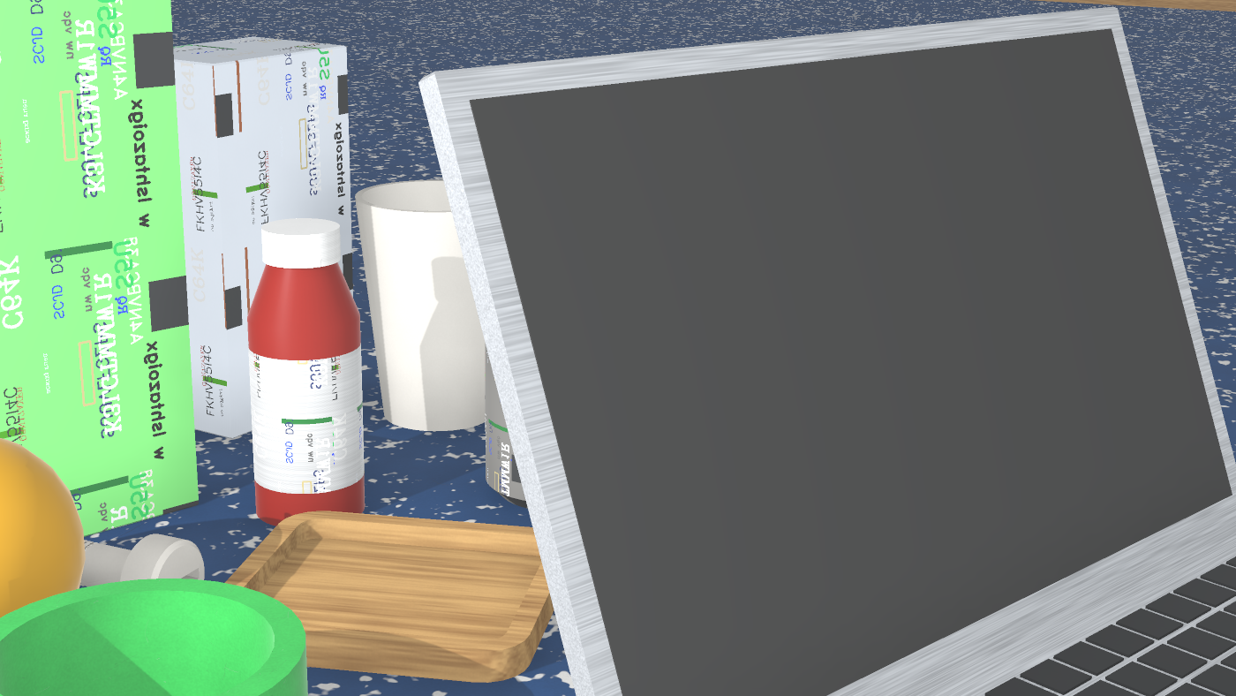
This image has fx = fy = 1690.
Answer this for the image: the bottle at pixel (305, 375) closer to the camera than the cup at pixel (421, 307)? Reply YES or NO.
YES

From this vantage point, how far off is pixel (135, 40)? Measure in centimeters.
Maybe 62.5 cm.

What's the distance to the tray at pixel (407, 593) from the camera position? Measure in centimeters.
Somewhere near 60.7 cm.

Distance from camera: which is greater, pixel (704, 300) or pixel (169, 530)?
Probably pixel (169, 530).

Report the depth value at pixel (510, 611). Measure in centimeters.
It's roughly 59.4 cm from the lens.

Camera distance of pixel (63, 223)? Measure in centimeters.
Close to 62.1 cm.

Along the viewing direction, how far away is pixel (552, 535)? Measure in centimeters.
Pixel (552, 535) sits about 44.9 cm away.

Is pixel (1061, 306) more than 50 cm from where the picture was taken? Reply YES or NO.
YES

